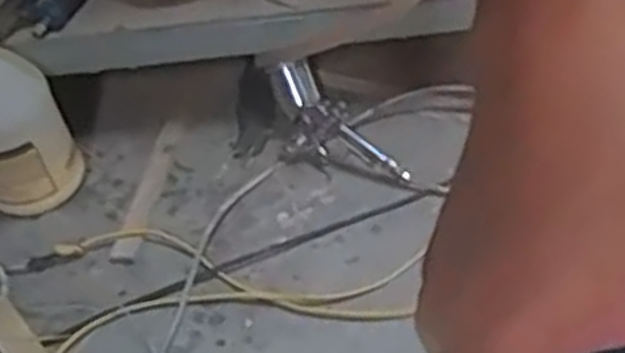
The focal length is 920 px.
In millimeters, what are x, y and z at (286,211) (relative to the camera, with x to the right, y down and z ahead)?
(-39, 53, 1401)

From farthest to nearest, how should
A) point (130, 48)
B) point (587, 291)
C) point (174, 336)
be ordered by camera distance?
1. point (130, 48)
2. point (174, 336)
3. point (587, 291)

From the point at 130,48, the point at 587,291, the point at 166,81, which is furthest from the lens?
the point at 166,81

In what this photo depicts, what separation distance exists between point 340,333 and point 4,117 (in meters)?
0.557

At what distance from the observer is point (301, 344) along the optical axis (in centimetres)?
121.1

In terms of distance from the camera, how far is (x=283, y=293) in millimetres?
1283

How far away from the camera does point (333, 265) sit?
4.297ft

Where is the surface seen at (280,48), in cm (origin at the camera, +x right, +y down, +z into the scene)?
(-4.6, -19.5, 143.4)

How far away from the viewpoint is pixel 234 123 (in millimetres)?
1570

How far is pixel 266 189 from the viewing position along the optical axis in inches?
56.23

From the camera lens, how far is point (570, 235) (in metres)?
0.253

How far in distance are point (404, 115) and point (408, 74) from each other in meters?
0.074

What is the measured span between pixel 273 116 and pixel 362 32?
0.208m

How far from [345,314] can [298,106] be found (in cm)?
37.8

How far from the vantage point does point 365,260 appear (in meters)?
1.308

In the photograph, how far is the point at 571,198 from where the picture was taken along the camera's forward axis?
0.255 m

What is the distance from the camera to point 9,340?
1.261m

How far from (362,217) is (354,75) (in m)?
0.254

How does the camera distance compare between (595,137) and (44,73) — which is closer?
(595,137)

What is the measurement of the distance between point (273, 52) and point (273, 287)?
0.377m

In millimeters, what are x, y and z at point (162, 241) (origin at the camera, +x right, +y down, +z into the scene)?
(-215, 95, 1361)

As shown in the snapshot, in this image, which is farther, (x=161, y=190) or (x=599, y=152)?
(x=161, y=190)

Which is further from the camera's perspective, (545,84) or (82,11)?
(82,11)
